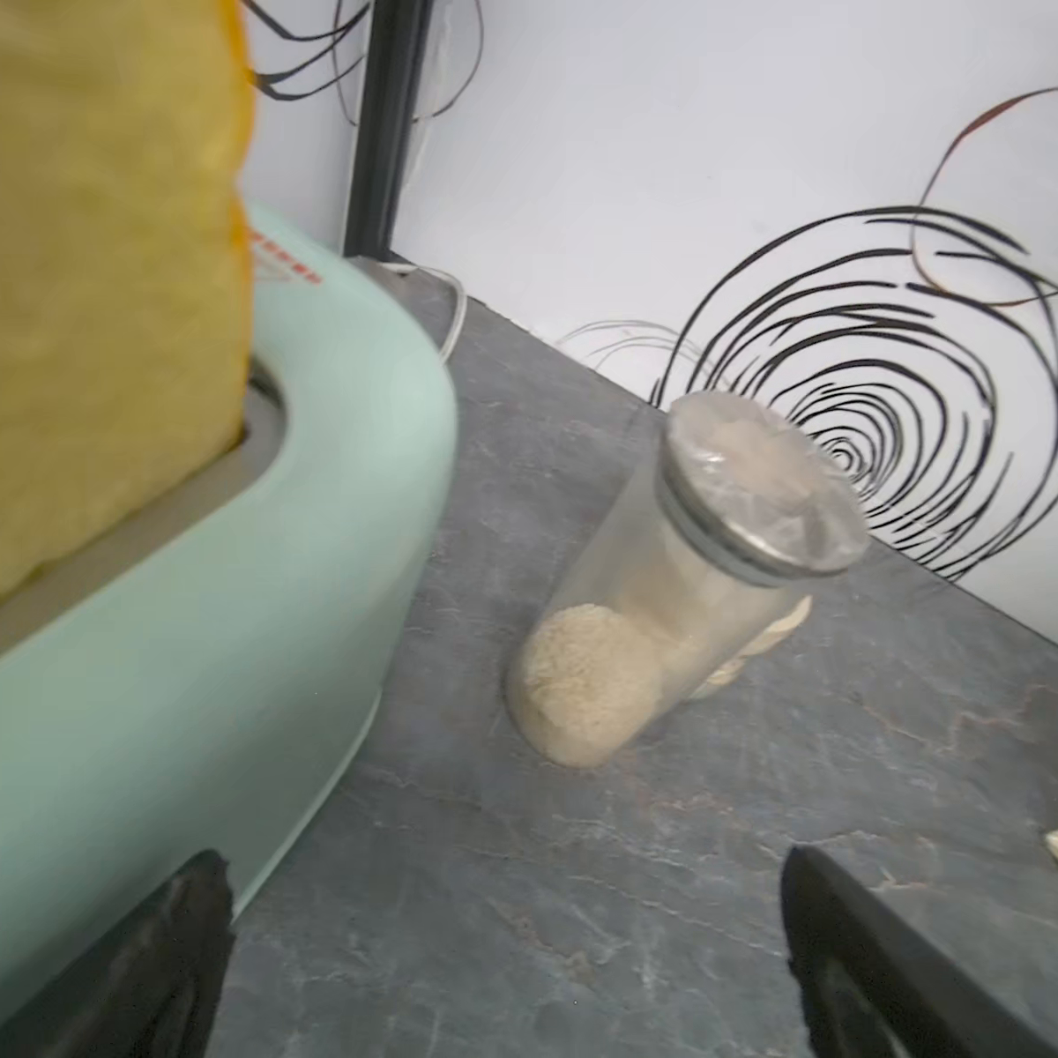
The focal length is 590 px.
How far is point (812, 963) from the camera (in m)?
0.086
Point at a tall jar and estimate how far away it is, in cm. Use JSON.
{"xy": [735, 516], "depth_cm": 16.1}
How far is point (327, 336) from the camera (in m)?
0.131
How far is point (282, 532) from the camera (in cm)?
10.0
